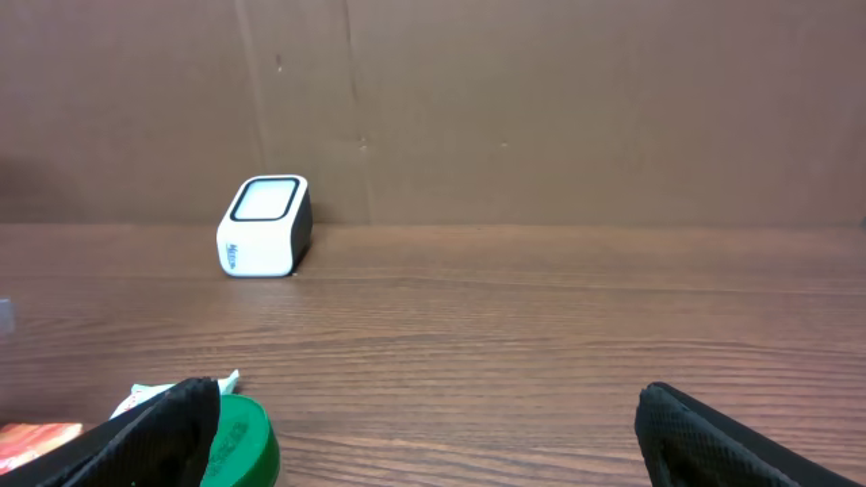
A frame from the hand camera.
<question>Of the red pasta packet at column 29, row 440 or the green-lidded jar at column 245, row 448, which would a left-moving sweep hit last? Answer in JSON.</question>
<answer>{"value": "the red pasta packet"}</answer>
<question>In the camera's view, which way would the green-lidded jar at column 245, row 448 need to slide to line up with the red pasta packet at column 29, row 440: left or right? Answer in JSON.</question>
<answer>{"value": "left"}</answer>
